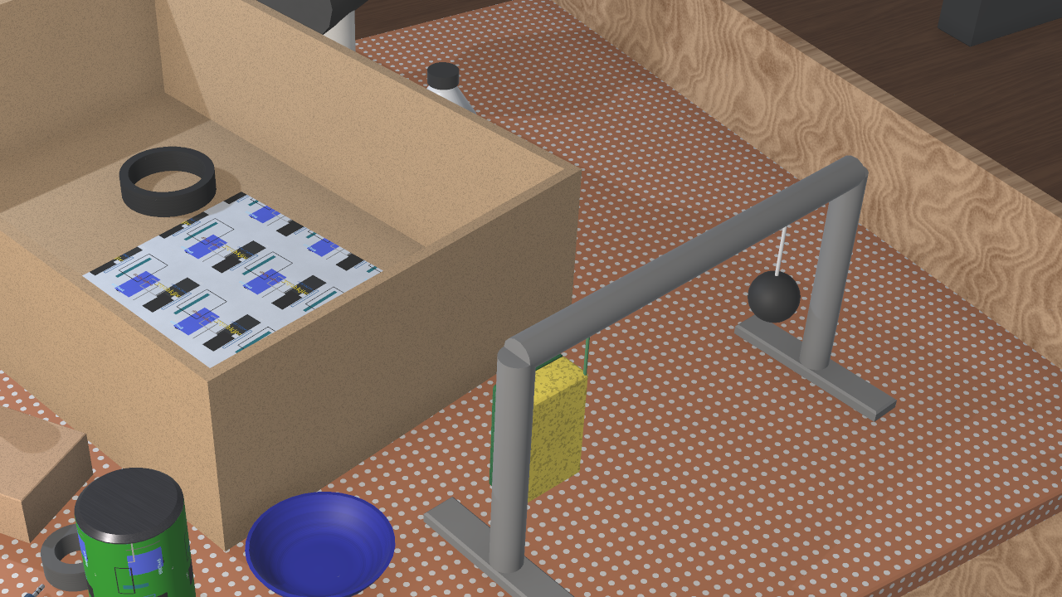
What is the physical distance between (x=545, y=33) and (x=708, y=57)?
0.250 m

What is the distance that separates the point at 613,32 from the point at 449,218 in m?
0.493

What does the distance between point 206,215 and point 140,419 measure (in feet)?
1.286

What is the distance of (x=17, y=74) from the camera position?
5.185 feet

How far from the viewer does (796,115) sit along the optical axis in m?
1.630

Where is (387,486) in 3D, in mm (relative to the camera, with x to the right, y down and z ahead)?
(-116, 151, 1263)

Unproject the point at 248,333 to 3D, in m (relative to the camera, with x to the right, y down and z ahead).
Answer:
(-0.253, 0.032, 1.406)

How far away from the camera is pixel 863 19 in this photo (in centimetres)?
330.1

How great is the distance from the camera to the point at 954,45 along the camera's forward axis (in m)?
3.227

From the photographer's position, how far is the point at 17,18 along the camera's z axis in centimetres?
155.2

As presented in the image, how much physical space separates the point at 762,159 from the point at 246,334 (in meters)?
0.606

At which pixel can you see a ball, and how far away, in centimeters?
(773, 297), 126.3 centimeters

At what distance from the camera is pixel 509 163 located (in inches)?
54.53

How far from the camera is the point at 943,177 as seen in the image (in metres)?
1.475

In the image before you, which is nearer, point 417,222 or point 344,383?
point 344,383

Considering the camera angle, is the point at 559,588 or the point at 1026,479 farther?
the point at 1026,479

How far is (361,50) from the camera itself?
6.036 ft
